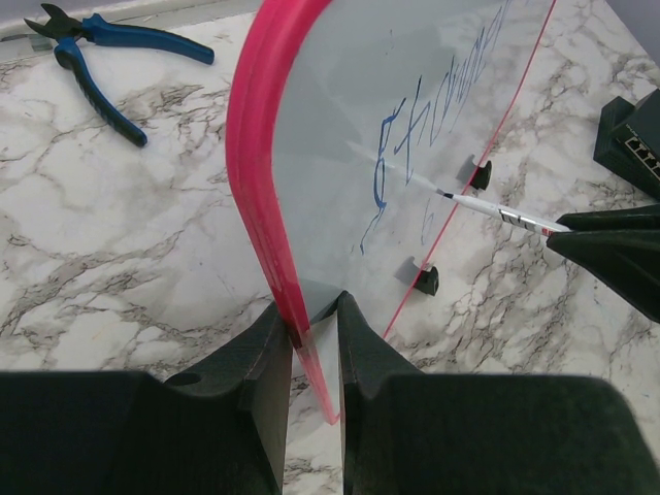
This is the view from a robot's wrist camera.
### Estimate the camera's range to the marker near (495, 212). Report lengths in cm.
About 27.0 cm.

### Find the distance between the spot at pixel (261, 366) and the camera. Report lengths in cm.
About 8.3 cm.

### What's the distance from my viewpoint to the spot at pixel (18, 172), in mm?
About 311 mm.

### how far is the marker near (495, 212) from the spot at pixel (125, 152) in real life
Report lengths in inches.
About 11.8 in.

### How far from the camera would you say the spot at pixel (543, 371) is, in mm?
About 388 mm.

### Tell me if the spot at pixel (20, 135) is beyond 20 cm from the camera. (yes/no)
Yes.

